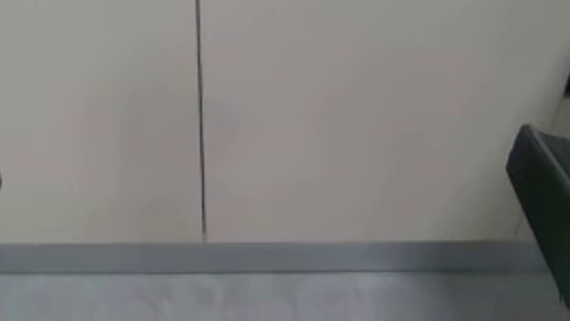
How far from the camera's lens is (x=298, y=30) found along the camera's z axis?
2.224 ft

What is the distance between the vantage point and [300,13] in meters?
0.667

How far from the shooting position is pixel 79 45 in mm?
662

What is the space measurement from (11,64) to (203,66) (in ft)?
0.620

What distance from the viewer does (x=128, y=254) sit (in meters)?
0.903

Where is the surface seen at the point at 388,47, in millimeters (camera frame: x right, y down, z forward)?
(97, -109, 698)

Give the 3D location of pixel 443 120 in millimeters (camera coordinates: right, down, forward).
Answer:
(162, -42, 756)

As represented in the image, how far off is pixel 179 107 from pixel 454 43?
278 millimetres

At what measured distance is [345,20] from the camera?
67.6cm

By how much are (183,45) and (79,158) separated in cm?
18.1

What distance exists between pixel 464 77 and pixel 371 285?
0.340 m

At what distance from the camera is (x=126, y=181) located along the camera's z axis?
77.2 cm

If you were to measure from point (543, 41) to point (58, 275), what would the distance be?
25.69 inches

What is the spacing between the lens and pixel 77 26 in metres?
0.650

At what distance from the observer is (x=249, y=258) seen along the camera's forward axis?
93.7 cm

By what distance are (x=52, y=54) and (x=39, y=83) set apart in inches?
1.50

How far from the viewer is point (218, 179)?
0.783 meters

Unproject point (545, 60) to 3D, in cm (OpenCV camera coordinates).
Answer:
(25.2, -9.8, 72.1)
